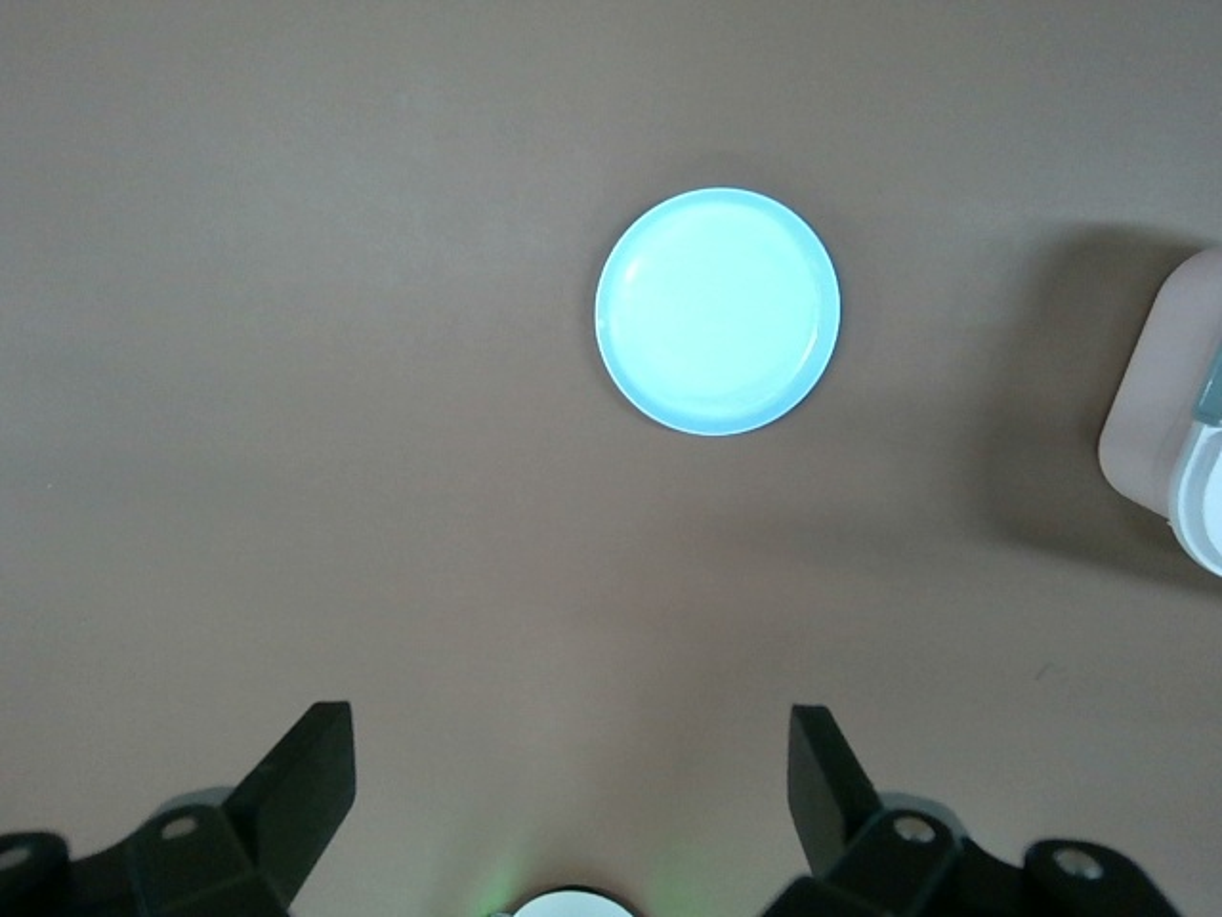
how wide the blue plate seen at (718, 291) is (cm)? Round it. 19 centimeters
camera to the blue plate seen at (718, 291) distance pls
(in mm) 574 millimeters
